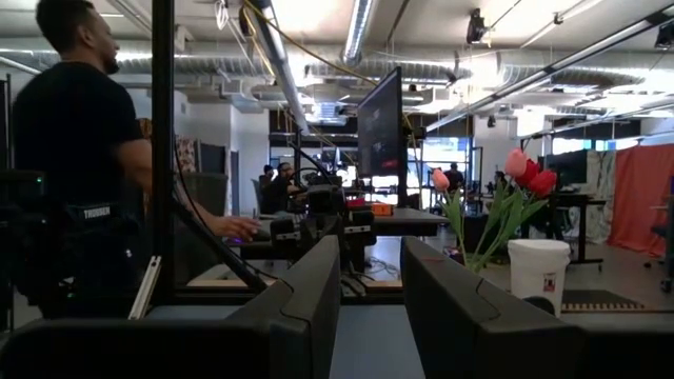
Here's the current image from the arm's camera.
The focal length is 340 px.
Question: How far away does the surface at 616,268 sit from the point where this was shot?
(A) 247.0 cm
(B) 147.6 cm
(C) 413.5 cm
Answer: (C)

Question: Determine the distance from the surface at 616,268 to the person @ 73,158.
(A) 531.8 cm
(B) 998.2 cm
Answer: (A)

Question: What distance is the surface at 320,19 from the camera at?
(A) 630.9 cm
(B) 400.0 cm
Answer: (B)

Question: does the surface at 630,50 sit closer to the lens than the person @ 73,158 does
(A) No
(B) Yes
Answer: (A)

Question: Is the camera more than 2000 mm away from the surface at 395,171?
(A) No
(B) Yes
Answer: (A)

